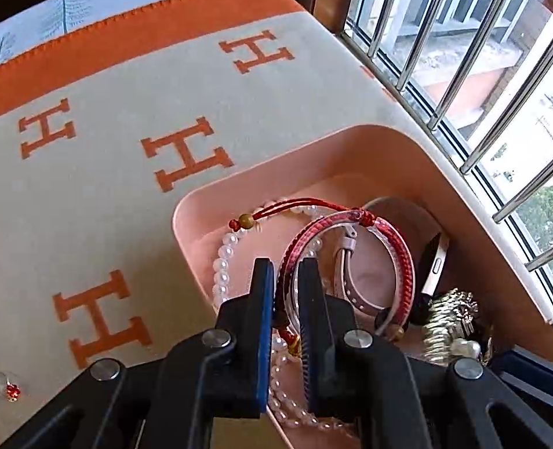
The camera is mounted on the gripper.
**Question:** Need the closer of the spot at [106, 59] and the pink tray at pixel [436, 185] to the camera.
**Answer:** The pink tray at pixel [436, 185].

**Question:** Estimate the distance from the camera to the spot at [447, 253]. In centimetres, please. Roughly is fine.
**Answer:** 18 cm.

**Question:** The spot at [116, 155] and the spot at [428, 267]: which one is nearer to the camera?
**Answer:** The spot at [428, 267].

